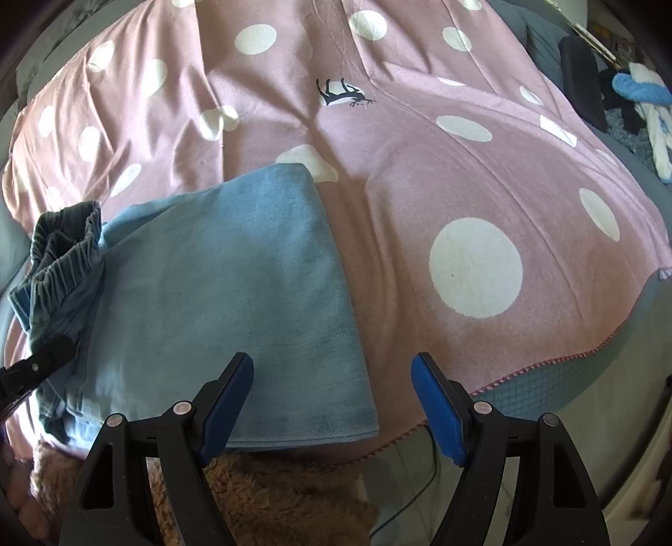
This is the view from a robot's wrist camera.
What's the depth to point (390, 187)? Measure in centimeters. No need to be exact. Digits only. 20
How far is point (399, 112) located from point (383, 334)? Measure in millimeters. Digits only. 268
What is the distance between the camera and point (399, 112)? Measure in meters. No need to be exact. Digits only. 0.26
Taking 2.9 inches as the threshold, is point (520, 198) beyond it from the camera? yes
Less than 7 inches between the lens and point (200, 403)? yes
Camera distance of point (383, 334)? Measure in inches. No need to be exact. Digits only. 6
